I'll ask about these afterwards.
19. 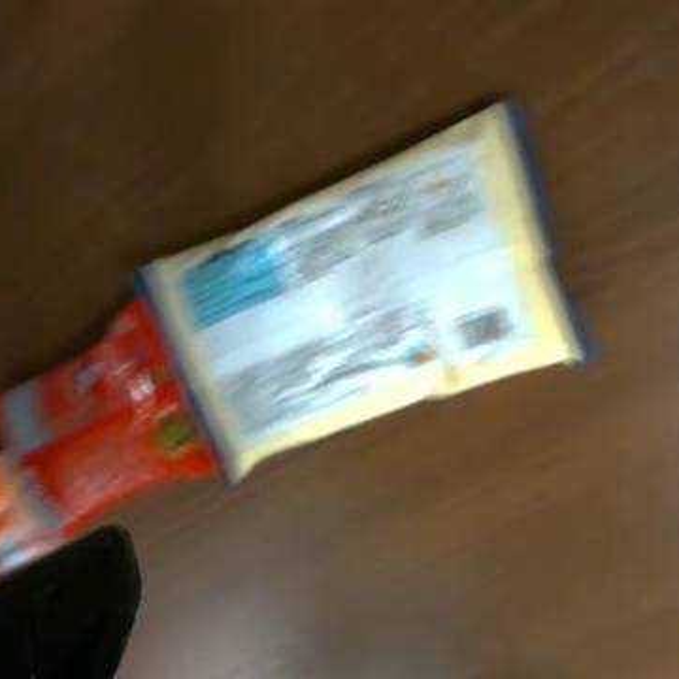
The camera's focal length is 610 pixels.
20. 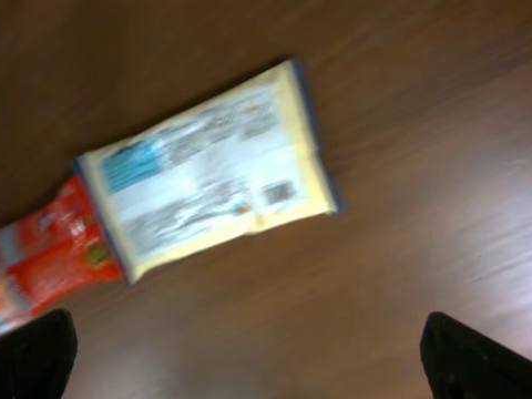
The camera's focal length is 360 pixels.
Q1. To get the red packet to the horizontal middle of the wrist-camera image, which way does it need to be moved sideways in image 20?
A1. right

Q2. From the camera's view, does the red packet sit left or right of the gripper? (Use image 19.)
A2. left

